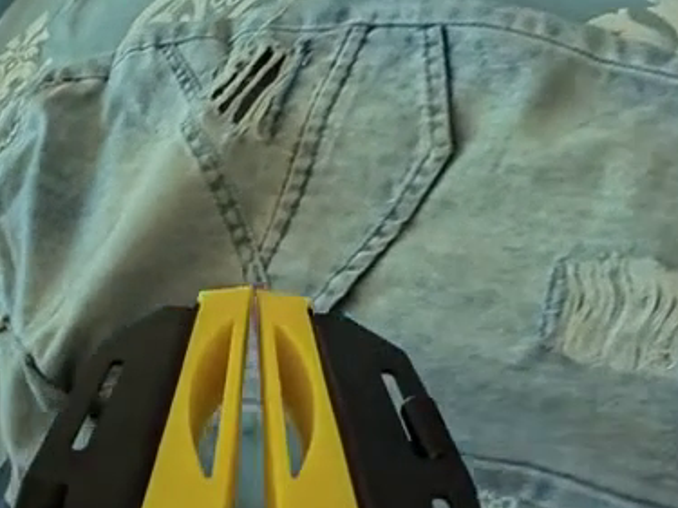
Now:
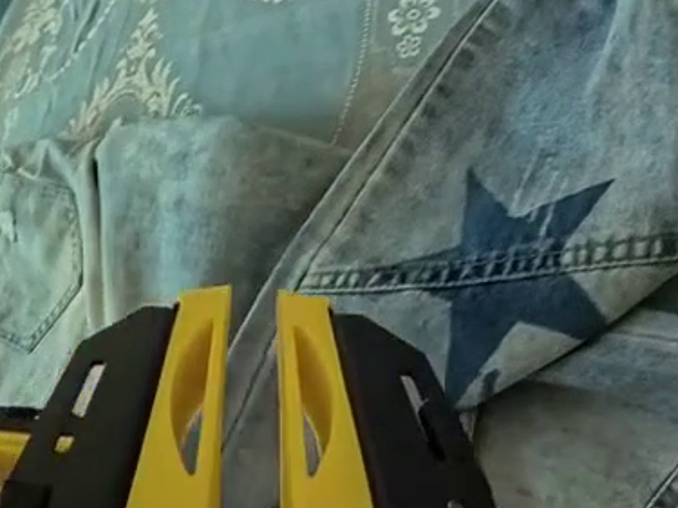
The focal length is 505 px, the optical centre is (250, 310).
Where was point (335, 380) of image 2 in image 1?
moved
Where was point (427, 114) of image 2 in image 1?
out of view
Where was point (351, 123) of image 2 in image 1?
out of view
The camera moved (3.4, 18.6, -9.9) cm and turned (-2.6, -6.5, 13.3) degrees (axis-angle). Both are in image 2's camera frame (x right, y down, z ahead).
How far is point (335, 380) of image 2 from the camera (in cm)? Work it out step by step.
Same point in image 1: it moved, so can't triangulate
Depth ≈ 9.3 cm
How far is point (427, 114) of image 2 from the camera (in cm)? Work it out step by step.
Same point in image 1: out of view, so can't triangulate
Depth ≈ 22.0 cm
